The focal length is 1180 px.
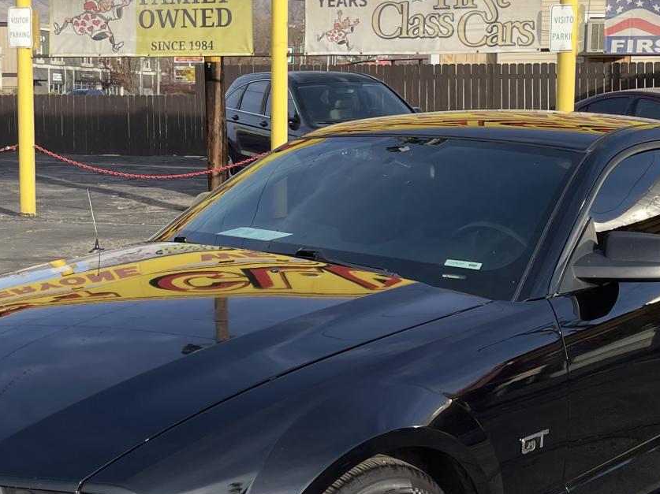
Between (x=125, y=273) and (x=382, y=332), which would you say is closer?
(x=382, y=332)

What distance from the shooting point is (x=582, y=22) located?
25409mm

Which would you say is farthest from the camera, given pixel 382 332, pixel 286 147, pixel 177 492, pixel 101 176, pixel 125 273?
pixel 101 176

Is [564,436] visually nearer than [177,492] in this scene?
No

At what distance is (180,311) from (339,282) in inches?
19.6

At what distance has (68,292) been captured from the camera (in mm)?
3538

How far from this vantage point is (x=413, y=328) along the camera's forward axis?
314 cm

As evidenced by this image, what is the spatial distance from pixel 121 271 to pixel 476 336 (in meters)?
1.24

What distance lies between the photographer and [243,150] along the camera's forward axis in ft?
49.1

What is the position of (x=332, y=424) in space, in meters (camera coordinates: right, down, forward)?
(0.01, 0.41, 2.72)

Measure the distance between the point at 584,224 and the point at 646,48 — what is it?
931cm

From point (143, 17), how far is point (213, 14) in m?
0.92

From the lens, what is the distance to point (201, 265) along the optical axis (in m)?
3.77

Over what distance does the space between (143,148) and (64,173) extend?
5.53m

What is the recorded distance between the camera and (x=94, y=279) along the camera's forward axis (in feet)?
12.2

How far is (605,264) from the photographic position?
351 cm

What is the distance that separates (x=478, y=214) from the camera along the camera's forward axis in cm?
376

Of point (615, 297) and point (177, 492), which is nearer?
point (177, 492)

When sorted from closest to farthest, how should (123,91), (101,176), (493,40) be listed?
(493,40) < (101,176) < (123,91)

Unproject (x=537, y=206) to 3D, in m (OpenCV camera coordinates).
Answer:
(0.65, -0.13, 3.70)

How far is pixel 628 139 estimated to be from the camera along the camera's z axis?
4.04m

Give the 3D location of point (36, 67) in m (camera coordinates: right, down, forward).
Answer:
(-19.21, -11.78, 76.78)

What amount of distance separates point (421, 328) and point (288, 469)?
70 centimetres
